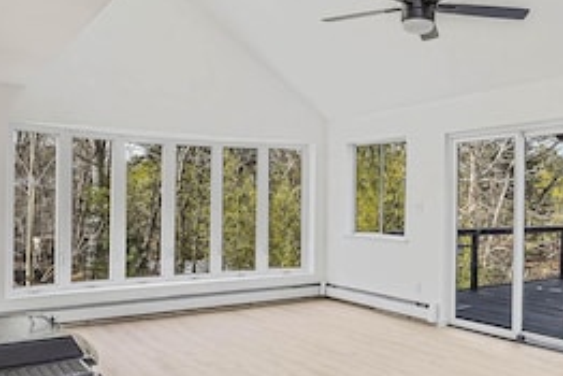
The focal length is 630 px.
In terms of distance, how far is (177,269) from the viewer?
726 centimetres

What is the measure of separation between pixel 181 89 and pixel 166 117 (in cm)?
36

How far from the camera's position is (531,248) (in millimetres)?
5440

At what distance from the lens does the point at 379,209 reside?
733 centimetres

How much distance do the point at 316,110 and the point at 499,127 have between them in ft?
9.27

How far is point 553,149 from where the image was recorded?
530 cm

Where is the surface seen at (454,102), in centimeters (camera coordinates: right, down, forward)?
(176, -87, 611)

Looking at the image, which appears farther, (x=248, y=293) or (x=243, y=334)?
(x=248, y=293)

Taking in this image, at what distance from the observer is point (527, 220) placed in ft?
18.0

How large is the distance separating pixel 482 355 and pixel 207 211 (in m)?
3.68

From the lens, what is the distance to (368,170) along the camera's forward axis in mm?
7550

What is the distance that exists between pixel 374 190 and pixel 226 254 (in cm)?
190

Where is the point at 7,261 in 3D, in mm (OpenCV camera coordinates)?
(-2479, 684, 6347)

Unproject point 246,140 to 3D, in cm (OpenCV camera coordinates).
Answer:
(-36, -55, 752)

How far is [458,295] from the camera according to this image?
6.19m

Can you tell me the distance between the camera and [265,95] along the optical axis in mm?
7591

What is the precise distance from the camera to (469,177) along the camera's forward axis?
6135 mm

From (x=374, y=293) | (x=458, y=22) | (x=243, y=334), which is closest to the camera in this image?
(x=458, y=22)

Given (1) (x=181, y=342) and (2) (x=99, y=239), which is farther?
(2) (x=99, y=239)

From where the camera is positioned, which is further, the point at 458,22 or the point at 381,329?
the point at 381,329

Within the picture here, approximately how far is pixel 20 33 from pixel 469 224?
13.9 ft

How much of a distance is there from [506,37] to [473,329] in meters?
2.81

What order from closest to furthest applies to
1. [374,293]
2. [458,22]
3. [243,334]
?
1. [458,22]
2. [243,334]
3. [374,293]
